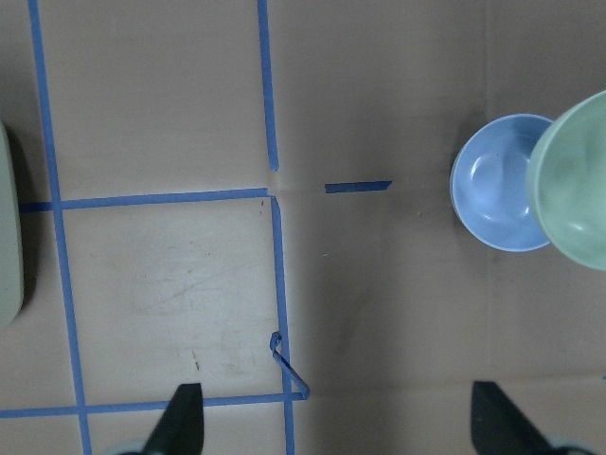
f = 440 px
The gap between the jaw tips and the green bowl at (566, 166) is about 34.3 centimetres.
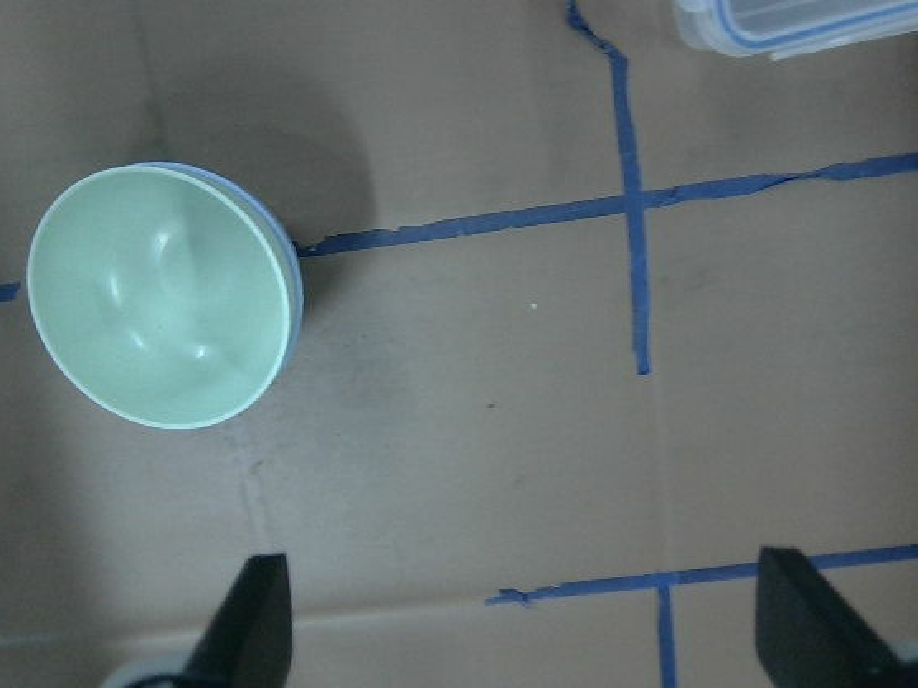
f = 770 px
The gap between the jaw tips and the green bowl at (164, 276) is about 33.1 centimetres.
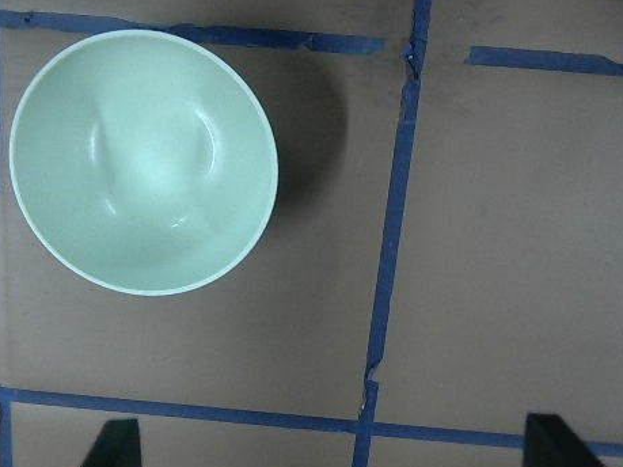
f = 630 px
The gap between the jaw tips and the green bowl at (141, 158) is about 23.4 centimetres.
